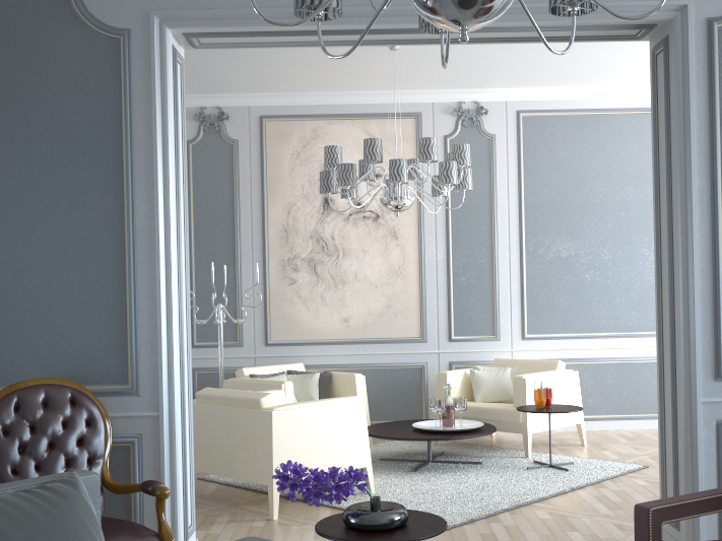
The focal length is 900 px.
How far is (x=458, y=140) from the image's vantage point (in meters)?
7.24

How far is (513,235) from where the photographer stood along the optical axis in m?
7.21

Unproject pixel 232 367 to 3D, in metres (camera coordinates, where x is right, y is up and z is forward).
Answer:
(-1.03, -0.78, 7.19)

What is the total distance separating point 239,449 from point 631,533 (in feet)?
6.58

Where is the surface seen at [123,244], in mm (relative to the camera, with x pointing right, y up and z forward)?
(-935, 103, 3573)

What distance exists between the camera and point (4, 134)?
3591 mm

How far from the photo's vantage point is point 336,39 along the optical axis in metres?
3.80

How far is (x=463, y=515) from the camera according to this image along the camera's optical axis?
4.43m

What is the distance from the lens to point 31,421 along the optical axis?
3260 millimetres

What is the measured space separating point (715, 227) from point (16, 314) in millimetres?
2781

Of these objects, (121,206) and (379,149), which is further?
(379,149)

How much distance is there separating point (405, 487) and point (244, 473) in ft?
3.24

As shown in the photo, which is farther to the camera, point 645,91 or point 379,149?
point 645,91

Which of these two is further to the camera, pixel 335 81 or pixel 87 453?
pixel 335 81

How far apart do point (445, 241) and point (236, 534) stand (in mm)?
3565

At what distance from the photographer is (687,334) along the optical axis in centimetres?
356

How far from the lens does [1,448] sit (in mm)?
3167

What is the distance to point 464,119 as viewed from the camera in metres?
7.22

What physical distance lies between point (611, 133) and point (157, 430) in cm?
495

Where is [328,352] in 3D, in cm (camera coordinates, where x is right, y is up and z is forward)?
(-26, -66, 719)

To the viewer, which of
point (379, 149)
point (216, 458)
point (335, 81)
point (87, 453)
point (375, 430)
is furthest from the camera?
point (335, 81)

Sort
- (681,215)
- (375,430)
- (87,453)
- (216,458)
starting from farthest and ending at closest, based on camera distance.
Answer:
(375,430) > (216,458) > (681,215) > (87,453)

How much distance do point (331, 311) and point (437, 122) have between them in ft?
5.68
